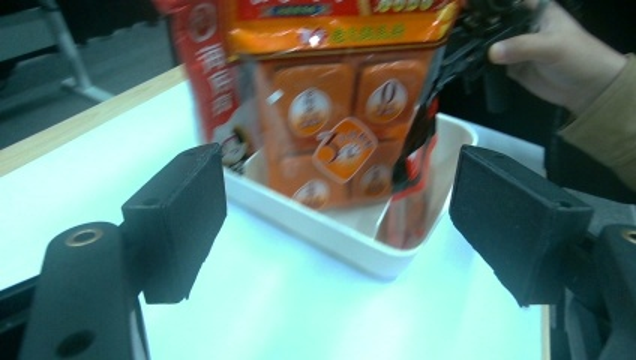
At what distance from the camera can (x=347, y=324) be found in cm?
25.0

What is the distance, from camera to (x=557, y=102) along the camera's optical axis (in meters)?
0.335

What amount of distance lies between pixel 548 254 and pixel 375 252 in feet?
0.579

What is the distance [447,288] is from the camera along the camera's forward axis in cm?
27.9

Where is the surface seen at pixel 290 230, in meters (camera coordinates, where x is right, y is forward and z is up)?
(-0.026, 0.304, -0.046)

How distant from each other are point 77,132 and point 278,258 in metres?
0.324

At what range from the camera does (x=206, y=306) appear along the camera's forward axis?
9.86 inches

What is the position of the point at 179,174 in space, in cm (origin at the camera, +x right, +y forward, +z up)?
(-3.7, 8.6, 0.2)

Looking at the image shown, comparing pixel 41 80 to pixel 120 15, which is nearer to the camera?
pixel 41 80

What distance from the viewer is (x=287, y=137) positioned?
0.848 ft

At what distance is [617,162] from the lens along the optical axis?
324 millimetres

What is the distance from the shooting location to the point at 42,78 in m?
1.710

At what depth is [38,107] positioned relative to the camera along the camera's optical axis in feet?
5.020

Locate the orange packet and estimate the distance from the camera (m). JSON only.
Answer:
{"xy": [329, 143], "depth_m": 0.273}

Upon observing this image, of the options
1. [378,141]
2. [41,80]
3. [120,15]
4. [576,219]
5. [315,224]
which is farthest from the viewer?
[120,15]

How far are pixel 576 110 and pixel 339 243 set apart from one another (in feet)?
0.922

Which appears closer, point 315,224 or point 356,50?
point 356,50

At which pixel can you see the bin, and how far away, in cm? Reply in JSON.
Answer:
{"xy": [351, 240], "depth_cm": 25.3}
